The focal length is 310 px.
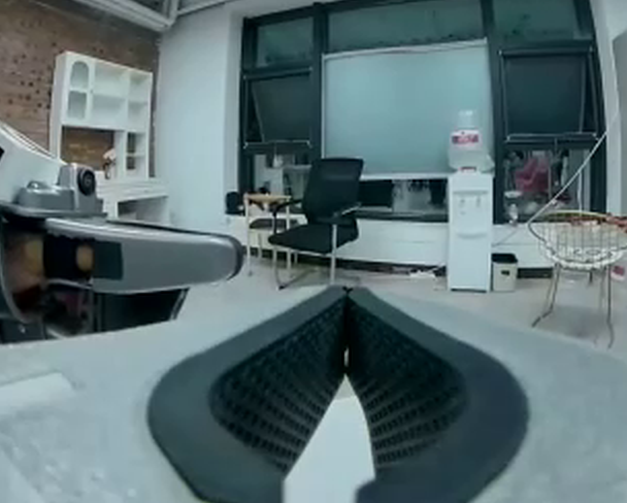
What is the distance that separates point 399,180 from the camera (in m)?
2.733

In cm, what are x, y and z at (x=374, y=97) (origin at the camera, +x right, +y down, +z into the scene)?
(55.4, -139.1, 258.9)

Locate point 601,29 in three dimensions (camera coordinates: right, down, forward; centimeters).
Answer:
(231.0, -155.0, 142.0)

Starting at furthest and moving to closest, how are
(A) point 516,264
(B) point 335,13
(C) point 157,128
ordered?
(C) point 157,128 > (B) point 335,13 > (A) point 516,264

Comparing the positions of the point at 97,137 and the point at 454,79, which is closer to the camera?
the point at 454,79

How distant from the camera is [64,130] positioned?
2482 mm

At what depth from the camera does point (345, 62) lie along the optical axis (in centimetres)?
259.1

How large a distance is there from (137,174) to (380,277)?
2.737 metres

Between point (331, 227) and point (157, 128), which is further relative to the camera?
point (157, 128)

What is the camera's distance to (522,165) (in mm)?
2249

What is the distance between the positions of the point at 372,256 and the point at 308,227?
0.640 m

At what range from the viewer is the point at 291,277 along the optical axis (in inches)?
104.11

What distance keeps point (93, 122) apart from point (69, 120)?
287 mm

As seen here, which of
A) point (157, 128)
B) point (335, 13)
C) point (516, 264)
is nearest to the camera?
point (516, 264)

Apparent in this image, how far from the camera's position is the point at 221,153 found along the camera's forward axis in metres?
3.065

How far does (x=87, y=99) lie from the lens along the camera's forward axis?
2364 mm

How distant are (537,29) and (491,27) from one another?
43.4cm

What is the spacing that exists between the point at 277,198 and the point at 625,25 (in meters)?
3.146

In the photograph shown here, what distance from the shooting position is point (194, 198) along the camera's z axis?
10.951ft

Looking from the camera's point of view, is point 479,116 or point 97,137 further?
point 97,137

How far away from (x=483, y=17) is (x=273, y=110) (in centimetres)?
231.0

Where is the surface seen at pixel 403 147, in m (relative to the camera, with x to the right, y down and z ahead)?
(0.809, -0.908, 2.628)

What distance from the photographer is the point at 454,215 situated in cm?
202.4
